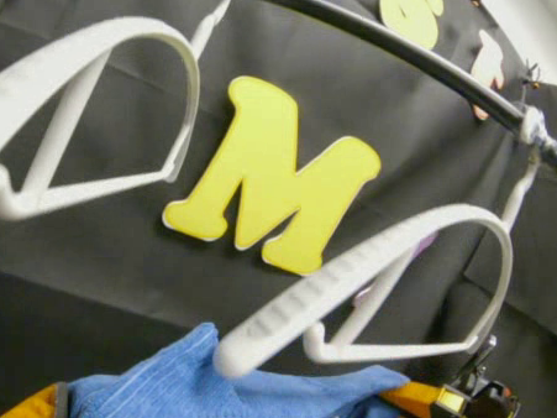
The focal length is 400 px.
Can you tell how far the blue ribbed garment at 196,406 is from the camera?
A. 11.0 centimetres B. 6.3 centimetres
A
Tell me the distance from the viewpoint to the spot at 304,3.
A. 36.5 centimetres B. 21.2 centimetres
B
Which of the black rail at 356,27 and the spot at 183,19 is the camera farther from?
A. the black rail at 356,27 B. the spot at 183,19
B
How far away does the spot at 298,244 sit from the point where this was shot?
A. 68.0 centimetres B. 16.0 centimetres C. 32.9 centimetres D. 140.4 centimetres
A
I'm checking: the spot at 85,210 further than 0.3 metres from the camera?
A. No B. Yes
B
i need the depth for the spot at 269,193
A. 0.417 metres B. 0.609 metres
B
